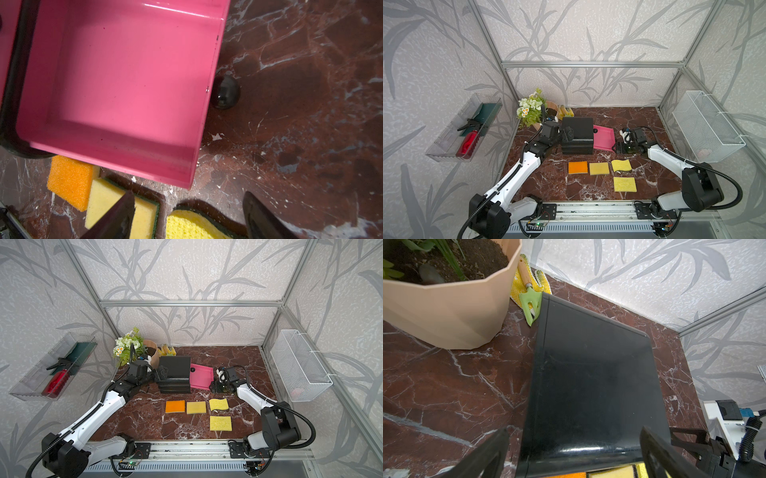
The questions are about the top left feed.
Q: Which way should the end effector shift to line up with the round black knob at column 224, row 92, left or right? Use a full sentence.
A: The lateral correction needed for the round black knob at column 224, row 92 is to the right.
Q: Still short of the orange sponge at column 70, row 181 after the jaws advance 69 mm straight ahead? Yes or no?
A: Yes
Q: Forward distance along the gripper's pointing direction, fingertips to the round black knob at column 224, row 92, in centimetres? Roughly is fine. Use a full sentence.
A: For the fingertips to be even with the round black knob at column 224, row 92, the arm must advance 5 cm.
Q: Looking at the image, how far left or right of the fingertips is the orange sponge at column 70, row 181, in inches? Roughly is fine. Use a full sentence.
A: With respect to the gripper tips, the lateral displacement of the orange sponge at column 70, row 181 is 8 in left.
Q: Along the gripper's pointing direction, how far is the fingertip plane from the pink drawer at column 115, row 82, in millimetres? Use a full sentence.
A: In the gripper's forward direction, the gap from the tips to the pink drawer at column 115, row 82 measures 88 mm.
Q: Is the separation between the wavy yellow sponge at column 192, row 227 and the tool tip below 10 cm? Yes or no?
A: Yes
